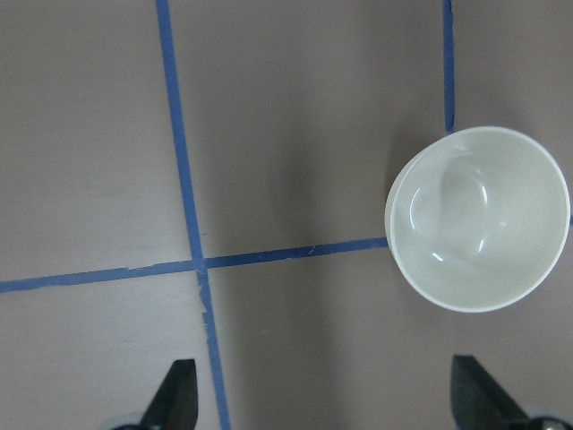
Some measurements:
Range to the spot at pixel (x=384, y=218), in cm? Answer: 37.2
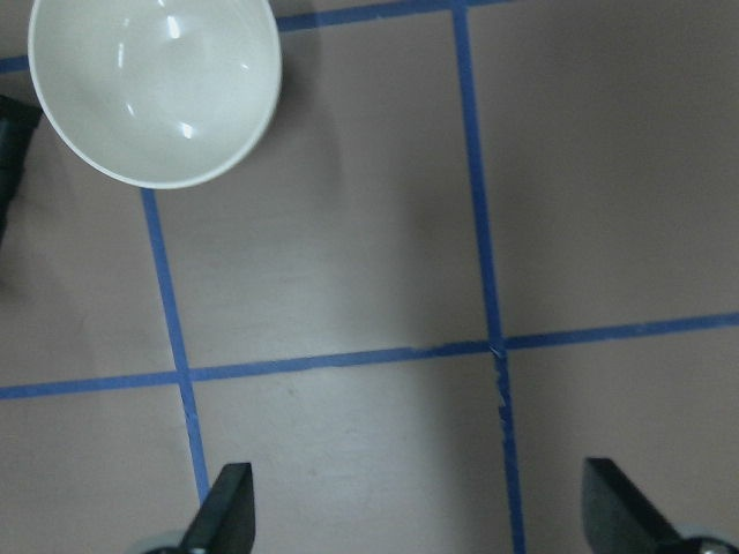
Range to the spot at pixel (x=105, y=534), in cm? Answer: 46.1
